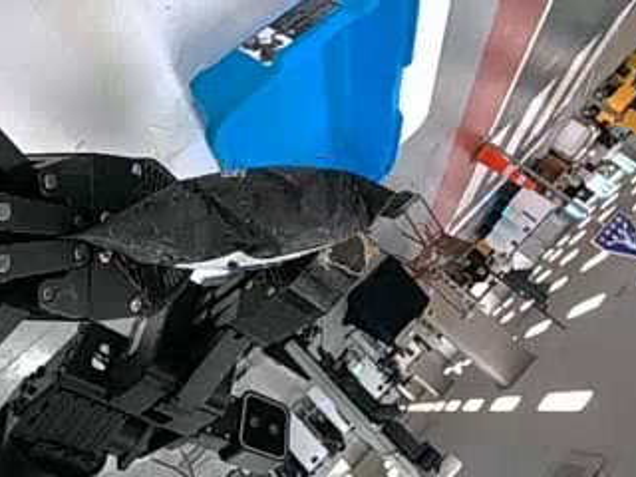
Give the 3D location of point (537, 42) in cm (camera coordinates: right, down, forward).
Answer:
(190.0, -169.6, 365.4)

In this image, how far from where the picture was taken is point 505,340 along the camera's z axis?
7681 millimetres

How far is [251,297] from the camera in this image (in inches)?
8.46

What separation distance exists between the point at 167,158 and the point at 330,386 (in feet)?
7.65

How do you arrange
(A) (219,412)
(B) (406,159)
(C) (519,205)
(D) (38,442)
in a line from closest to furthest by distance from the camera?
(A) (219,412), (D) (38,442), (B) (406,159), (C) (519,205)

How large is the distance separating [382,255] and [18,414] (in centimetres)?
468.4

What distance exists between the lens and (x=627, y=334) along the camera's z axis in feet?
15.73

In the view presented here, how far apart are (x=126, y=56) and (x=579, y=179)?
10642 mm

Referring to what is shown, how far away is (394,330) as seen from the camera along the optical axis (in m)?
4.70

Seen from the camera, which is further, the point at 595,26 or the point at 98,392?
the point at 595,26

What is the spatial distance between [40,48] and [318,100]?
1.046ft

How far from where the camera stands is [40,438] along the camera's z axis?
29.2 cm

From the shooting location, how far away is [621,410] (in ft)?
12.33

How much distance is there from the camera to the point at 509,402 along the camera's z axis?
20.590 feet

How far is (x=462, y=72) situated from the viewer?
2.96 metres

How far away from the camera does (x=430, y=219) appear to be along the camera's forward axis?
5.25 m

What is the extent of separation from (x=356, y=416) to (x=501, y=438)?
4155mm

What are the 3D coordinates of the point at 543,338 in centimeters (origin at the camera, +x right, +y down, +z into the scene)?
(375.6, 167.4, 706.7)

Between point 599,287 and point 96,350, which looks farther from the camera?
point 599,287

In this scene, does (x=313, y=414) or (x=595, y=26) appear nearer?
(x=595, y=26)

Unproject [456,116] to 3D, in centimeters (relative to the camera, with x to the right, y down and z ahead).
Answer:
(113.4, -100.4, 349.8)

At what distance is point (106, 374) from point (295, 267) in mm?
162

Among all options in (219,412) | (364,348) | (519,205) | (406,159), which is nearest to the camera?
(219,412)
